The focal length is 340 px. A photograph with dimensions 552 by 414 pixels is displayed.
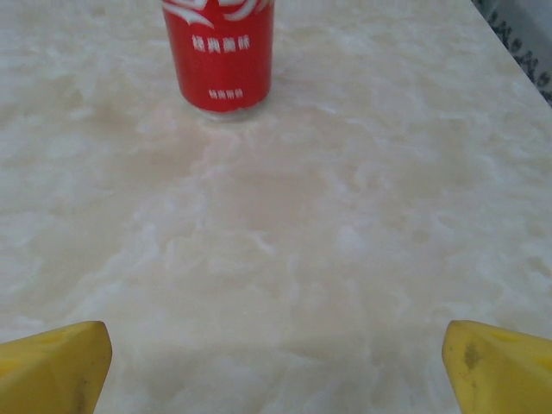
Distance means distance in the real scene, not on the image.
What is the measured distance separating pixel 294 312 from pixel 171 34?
174 mm

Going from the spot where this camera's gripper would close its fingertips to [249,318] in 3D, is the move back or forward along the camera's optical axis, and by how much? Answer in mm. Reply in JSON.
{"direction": "forward", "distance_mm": 76}

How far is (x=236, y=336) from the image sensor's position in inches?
6.48

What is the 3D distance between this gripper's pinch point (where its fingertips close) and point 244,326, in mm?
79

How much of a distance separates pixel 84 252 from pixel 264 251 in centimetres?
9.7

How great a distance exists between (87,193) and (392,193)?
0.618 ft

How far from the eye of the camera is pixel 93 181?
0.207 m

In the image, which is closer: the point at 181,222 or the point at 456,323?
the point at 456,323

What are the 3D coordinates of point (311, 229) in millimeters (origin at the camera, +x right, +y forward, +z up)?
(21, 199, -11)

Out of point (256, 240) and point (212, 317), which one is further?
point (256, 240)

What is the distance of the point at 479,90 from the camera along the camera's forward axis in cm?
28.0

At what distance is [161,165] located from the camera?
21.6 centimetres

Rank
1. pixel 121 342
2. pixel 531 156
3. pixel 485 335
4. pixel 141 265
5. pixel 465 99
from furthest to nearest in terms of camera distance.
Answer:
pixel 465 99, pixel 531 156, pixel 141 265, pixel 121 342, pixel 485 335

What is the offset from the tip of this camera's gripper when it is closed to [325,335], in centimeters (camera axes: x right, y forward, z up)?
(2.4, 7.4, -2.6)

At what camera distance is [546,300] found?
18.5cm

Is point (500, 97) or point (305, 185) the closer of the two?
point (305, 185)

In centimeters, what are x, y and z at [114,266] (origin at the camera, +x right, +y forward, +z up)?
(-8.6, 17.9, -2.9)

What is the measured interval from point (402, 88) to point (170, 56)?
0.191 metres

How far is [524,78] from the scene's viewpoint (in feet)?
0.961

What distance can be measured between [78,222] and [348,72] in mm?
230

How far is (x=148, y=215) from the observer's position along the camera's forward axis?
19.7 cm

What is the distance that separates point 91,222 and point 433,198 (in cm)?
20.8

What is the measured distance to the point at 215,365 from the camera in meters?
0.157

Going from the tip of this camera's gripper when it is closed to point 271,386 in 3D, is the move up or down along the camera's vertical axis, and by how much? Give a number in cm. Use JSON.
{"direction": "down", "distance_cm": 4.5}

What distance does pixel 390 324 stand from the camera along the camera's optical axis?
0.172 metres

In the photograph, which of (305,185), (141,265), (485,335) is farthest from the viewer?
(305,185)

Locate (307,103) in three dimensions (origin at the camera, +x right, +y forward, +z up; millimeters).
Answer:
(24, 257, 81)
